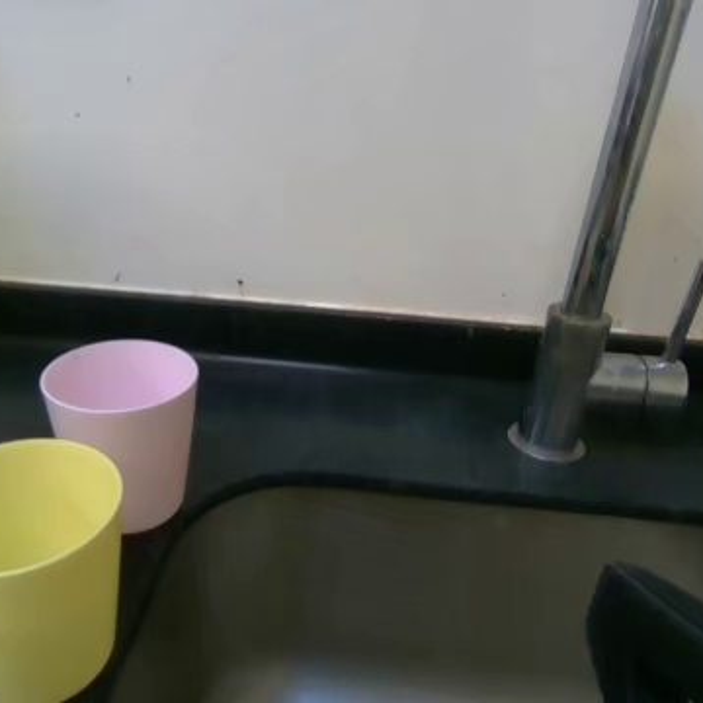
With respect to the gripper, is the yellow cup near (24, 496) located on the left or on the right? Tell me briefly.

left

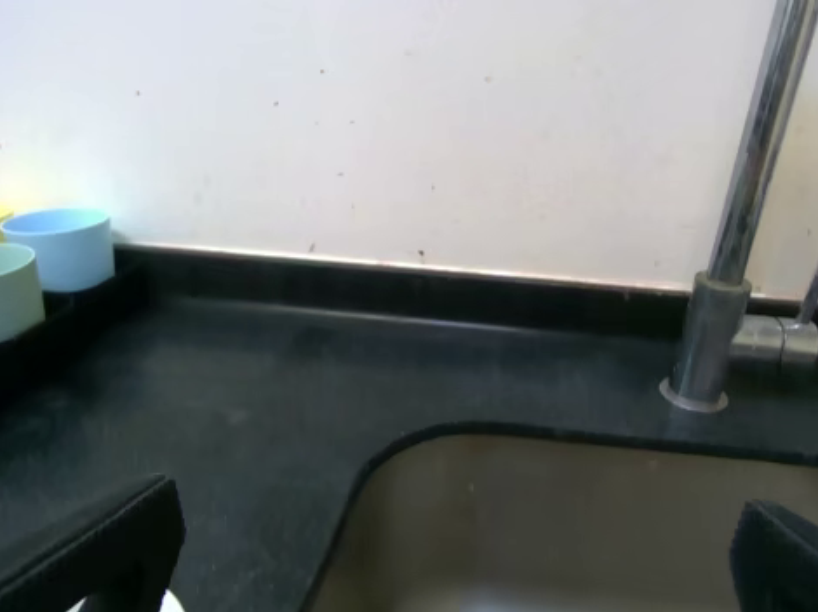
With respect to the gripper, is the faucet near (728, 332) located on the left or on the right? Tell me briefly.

right

